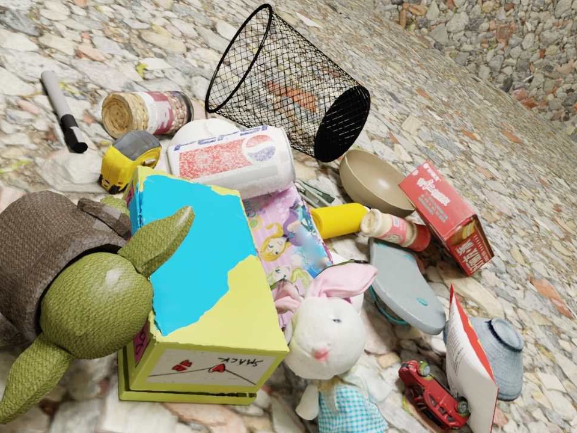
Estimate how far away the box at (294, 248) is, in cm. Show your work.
Edge pixels: (269, 193), (304, 293)
True span: about 12.2 cm
Apparent span = sqrt((304 - 269)^2 + (293 - 193)^2) = 106 px
Focal length: about 550 px
Distance from the camera = focal length * true span / apparent span = 550 * 12.2 / 106 = 63.3 cm
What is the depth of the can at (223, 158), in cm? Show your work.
Edge pixels: (171, 173), (290, 146)
True span: about 14.1 cm
Apparent span = sqrt((290 - 171)^2 + (173 - 146)^2) = 122 px
Distance from the camera = focal length * true span / apparent span = 550 * 14.1 / 122 = 63.6 cm
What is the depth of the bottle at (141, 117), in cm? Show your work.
Edge pixels: (101, 116), (192, 108)
True span: about 11.7 cm
Apparent span = sqrt((192 - 101)^2 + (116 - 108)^2) = 91 px
Distance from the camera = focal length * true span / apparent span = 550 * 11.7 / 91 = 70.7 cm
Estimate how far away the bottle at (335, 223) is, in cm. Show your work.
Edge pixels: (312, 218), (369, 209)
True span: about 8.2 cm
Apparent span = sqrt((369 - 312)^2 + (218 - 209)^2) = 58 px
Distance from the camera = focal length * true span / apparent span = 550 * 8.2 / 58 = 77.8 cm
